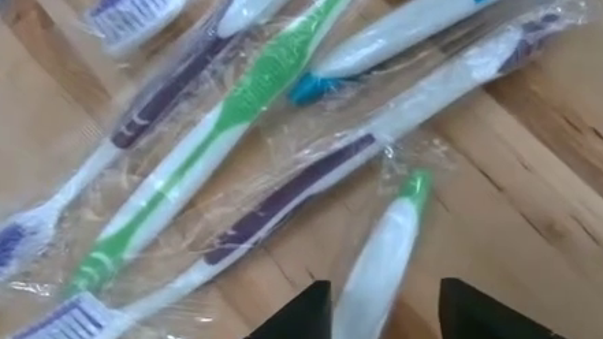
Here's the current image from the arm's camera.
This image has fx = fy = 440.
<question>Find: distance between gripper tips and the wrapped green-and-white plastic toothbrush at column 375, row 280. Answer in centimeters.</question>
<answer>~1.4 centimeters</answer>
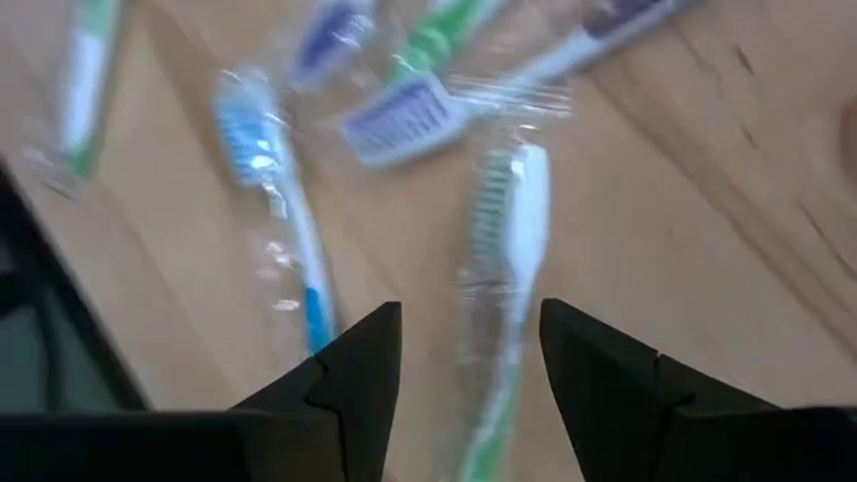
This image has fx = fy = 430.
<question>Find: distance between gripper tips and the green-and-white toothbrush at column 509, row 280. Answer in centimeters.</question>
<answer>~1.5 centimeters</answer>
